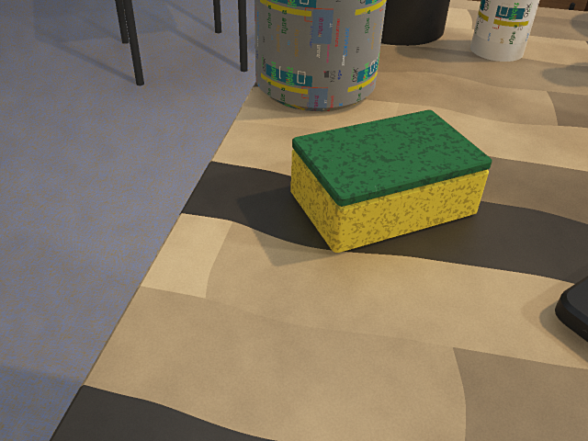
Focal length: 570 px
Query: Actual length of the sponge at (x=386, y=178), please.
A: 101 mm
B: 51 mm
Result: A
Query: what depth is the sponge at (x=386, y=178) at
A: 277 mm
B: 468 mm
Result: A
